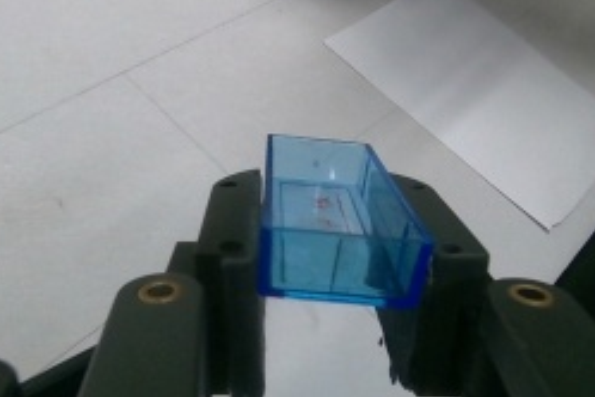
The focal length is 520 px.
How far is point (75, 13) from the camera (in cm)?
24.4
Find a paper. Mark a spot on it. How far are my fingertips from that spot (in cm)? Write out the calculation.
Where the fingertips would meet: pixel (305, 243), depth: about 10.8 cm
Paper: pixel (488, 94), depth: about 27.3 cm
Forward = object depth - fingertip depth = 27.3 - 10.8 = 16.5 cm
Right of the fingertips: about 10.4 cm
Down from the fingertips: about -8.6 cm
Straight-line distance = sqrt(forward^2 + right^2 + down^2) = sqrt(16.5^2 + 10.4^2 + (-8.6)^2) = 21.3 cm
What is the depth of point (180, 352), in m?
0.068
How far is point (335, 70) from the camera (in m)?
0.260
